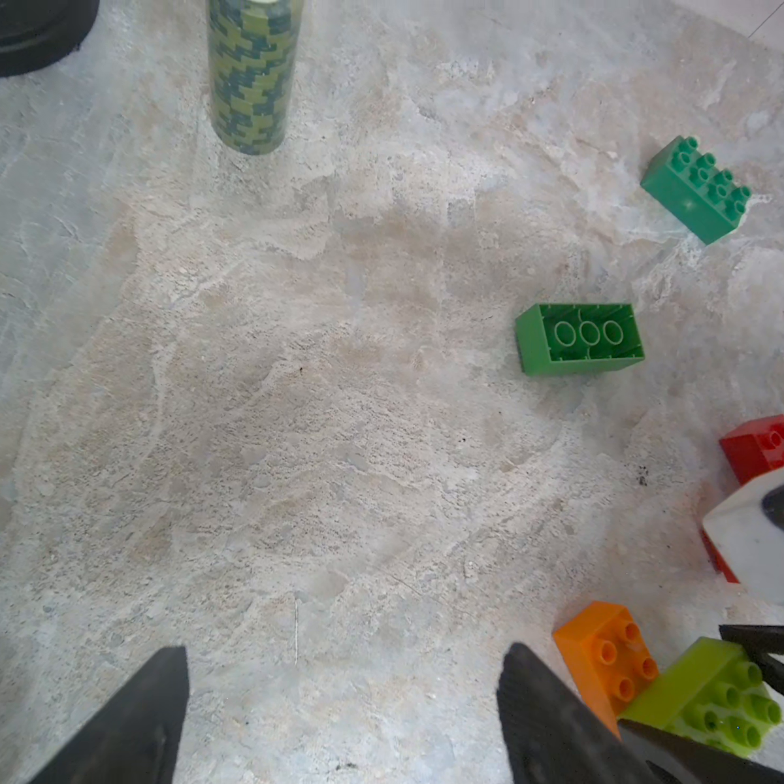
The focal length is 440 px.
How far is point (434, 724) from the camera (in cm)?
18.7
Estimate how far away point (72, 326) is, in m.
0.19
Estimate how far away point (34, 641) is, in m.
0.16
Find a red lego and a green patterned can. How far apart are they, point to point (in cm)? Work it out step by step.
Red lego: pixel (760, 447), depth ~ 24.6 cm
Green patterned can: pixel (254, 28), depth ~ 17.1 cm
Gap in the image plane ~ 31.3 cm
Depth gap = 24.6 - 17.1 = 7.5 cm
Distance = sqrt(gap in the image plane**2 + depth gap**2) = sqrt(31.3**2 + 7.5**2) = 32.2 cm
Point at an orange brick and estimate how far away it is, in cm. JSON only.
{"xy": [611, 665], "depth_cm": 19.6}
